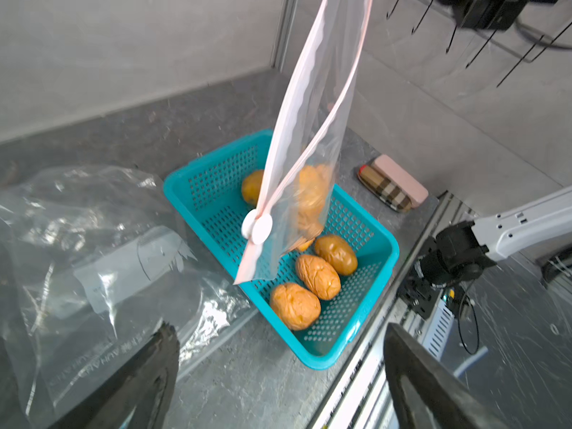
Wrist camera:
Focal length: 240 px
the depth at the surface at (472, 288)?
about 56.7 centimeters
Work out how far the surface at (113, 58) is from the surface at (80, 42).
about 6.2 centimeters
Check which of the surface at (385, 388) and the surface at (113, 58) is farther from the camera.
the surface at (113, 58)
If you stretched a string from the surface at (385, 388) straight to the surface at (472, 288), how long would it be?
about 32.8 centimeters
